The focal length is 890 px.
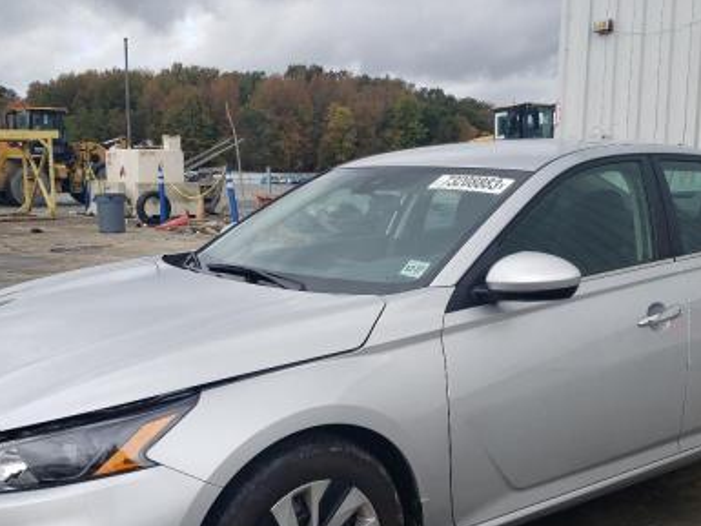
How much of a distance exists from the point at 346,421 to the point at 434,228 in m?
0.89

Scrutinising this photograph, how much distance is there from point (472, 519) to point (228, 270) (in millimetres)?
1236

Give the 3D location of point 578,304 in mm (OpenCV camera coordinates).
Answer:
(757, 140, 2963)

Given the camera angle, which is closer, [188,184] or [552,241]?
[552,241]

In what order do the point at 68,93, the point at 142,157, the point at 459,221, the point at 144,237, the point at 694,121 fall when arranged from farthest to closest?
the point at 68,93 → the point at 142,157 → the point at 144,237 → the point at 694,121 → the point at 459,221

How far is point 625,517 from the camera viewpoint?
3517 millimetres

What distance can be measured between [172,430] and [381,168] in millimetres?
1777

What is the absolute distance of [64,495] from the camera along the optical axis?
2.05 meters

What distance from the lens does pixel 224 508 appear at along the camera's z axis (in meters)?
2.21

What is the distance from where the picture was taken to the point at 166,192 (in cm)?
2001

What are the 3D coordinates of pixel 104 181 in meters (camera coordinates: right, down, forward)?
(-6.16, -2.04, 22.41)

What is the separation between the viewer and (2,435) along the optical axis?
211cm

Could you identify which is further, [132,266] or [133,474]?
[132,266]

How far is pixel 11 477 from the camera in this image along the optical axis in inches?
81.5

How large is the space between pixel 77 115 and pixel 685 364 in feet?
235

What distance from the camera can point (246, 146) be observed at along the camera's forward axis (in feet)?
176

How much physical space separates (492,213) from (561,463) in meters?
0.86

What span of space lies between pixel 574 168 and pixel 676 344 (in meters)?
0.73

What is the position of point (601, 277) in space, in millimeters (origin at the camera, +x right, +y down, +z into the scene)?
(866, 52, 3079)

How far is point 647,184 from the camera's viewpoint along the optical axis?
3.43 metres

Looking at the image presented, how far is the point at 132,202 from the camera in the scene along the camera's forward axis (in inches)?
809

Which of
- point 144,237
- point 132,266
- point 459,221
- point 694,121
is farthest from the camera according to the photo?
point 144,237

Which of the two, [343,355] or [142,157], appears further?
[142,157]
